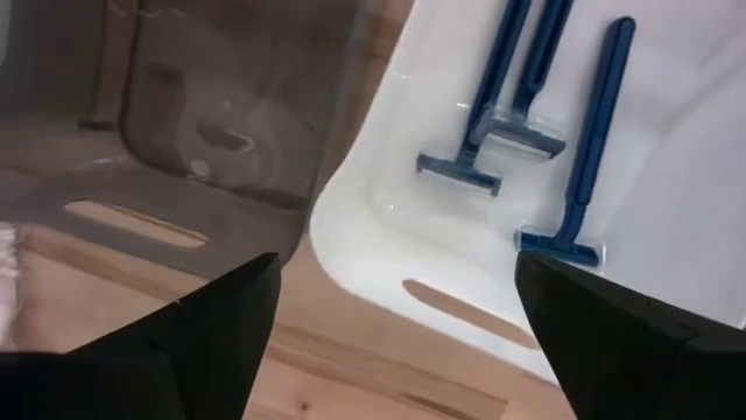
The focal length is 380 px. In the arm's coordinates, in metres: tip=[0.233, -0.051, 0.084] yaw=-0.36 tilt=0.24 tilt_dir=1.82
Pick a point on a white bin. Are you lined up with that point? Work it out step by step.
White bin: at (385, 250)
Going straight down, the gripper lands at: (416, 215)
Offset right in the picture ≈ -0.016 m
Offset up in the picture ≈ -0.019 m
Picture right, in the arm's axes = (cos(yaw), sin(yaw)) = (cos(-0.36), sin(-0.36)) = (0.936, -0.352)
Picture up, in the arm's axes = (-sin(yaw), cos(yaw)) = (0.352, 0.936)
Move = offset right * picture right + offset up * picture up = -0.016 * (0.936, -0.352) + (-0.019) * (0.352, 0.936) = (-0.022, -0.012) m
Goal = tip + move = (0.233, -0.051) + (-0.022, -0.012) = (0.211, -0.063) m
Length of the move = sqrt((-0.022)^2 + (-0.012)^2) = 0.025 m
Lined up (within 0.02 m)? 0.025 >= 0.02, so no
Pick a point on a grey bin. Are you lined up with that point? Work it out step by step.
Grey bin: at (176, 130)
Going straight down, the gripper lands at: (416, 215)
Offset right in the picture ≈ -0.131 m
Offset up in the picture ≈ 0.045 m
Picture right, in the arm's axes = (cos(yaw), sin(yaw)) = (cos(-0.36), sin(-0.36)) = (0.936, -0.352)
Picture up, in the arm's axes = (-sin(yaw), cos(yaw)) = (0.352, 0.936)
Move = offset right * picture right + offset up * picture up = -0.131 * (0.936, -0.352) + 0.045 * (0.352, 0.936) = (-0.107, 0.088) m
Goal = tip + move = (0.233, -0.051) + (-0.107, 0.088) = (0.126, 0.037) m
Length of the move = sqrt((-0.107)^2 + 0.088^2) = 0.139 m
Lined up (within 0.02 m)? 0.139 >= 0.02, so no
